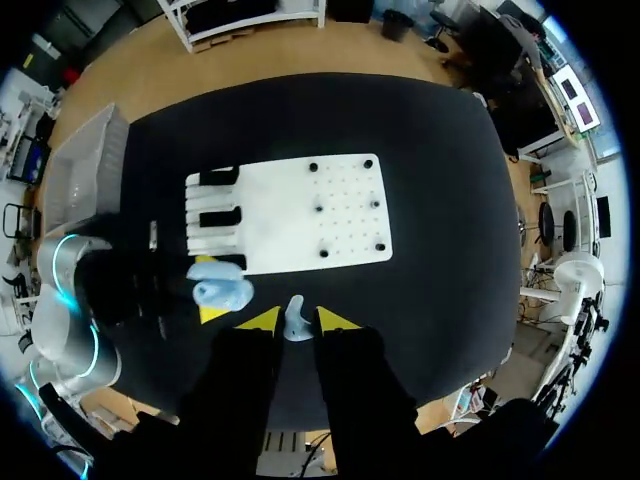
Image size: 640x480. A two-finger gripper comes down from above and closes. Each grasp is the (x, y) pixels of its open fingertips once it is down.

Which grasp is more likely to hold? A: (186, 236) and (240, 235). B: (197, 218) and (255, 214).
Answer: B

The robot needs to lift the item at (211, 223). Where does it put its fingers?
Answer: [[197, 217], [255, 220]]

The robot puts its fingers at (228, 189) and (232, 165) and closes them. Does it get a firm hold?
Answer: Yes

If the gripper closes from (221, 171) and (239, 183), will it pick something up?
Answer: No

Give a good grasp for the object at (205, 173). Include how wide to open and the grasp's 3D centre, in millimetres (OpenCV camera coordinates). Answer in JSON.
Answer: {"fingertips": [[223, 192], [224, 166]], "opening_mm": 40, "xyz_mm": [-120, -78, 282]}

